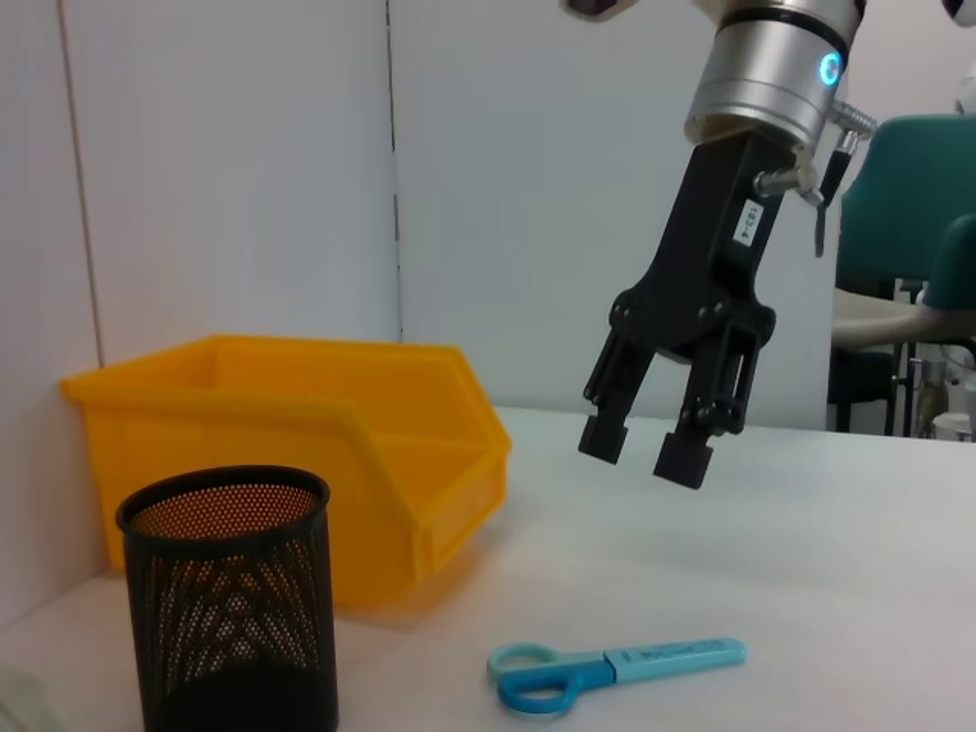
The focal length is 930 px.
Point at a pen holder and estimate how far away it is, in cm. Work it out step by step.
Position in the image: (229, 609)
Opposite edges: (130, 605), (332, 596)
Apparent span = sqrt((332 - 130)^2 + (605 - 596)^2) = 202 px
True span ≈ 7.6 cm
Depth = focal length * true span / apparent span = 930 * 7.6 / 202 = 35.0 cm
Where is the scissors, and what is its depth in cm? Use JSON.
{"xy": [610, 670], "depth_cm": 42.3}
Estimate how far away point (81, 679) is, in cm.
44.1
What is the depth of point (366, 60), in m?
0.827
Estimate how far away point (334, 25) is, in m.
0.771
